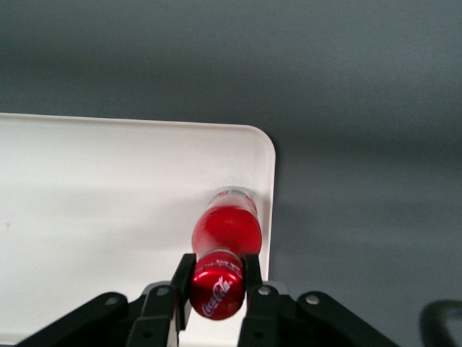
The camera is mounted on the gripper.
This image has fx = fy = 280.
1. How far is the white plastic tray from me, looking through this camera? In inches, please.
12.8 in.
